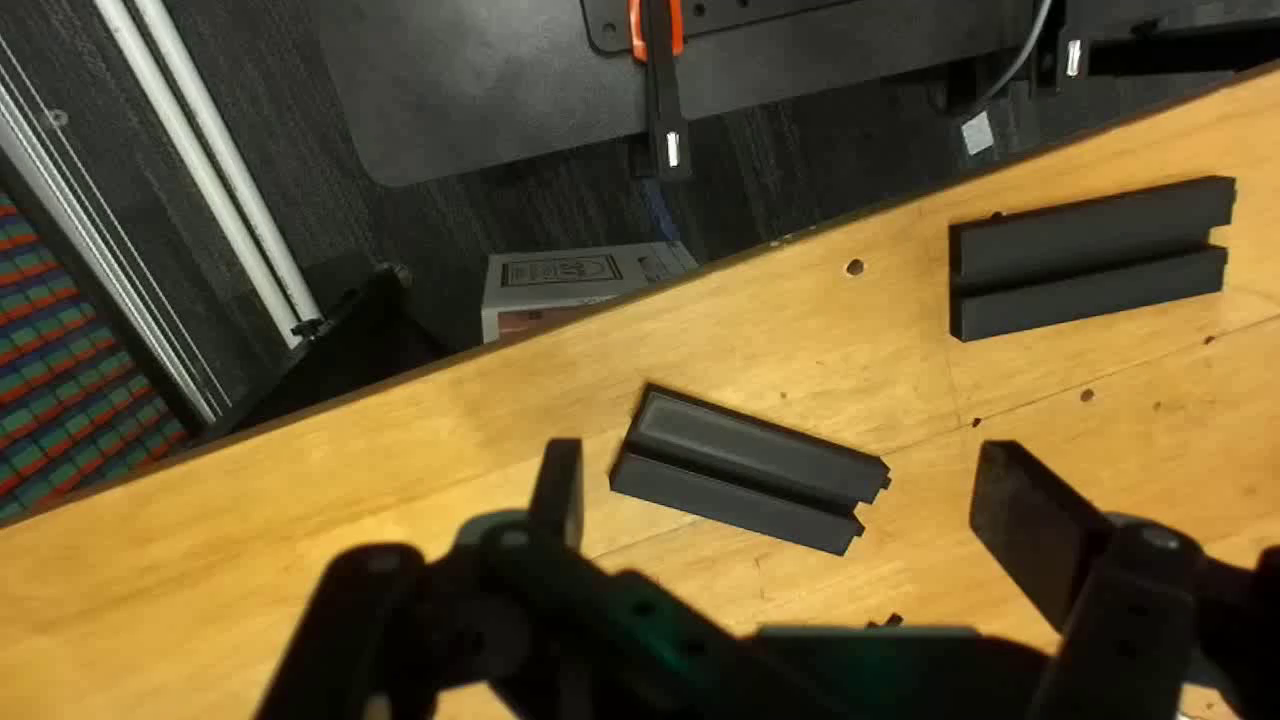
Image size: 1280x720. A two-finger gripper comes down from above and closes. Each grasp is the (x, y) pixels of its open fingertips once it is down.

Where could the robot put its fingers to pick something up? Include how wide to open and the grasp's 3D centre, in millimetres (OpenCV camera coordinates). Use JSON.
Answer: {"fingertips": [[1081, 329], [1086, 180]], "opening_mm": 85, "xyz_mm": [242, -59, 404]}

